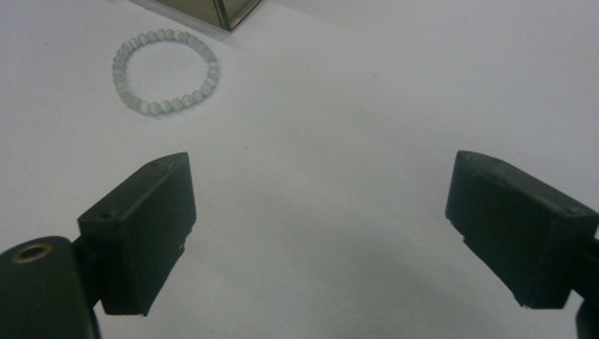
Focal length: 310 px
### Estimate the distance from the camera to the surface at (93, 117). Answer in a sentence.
The camera's distance to the surface at (93, 117) comes out to 16.6 centimetres.

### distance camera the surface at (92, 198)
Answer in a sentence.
From the lens, the surface at (92, 198) is about 14.4 centimetres away.

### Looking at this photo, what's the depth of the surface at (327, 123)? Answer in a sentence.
The estimated depth of the surface at (327, 123) from the camera is 16.1 centimetres.

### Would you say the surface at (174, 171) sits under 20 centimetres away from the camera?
Yes

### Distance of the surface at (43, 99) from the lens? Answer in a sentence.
The range from the camera to the surface at (43, 99) is 17.3 centimetres.

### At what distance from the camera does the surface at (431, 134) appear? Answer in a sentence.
In camera coordinates, the surface at (431, 134) has a depth of 15.7 centimetres.

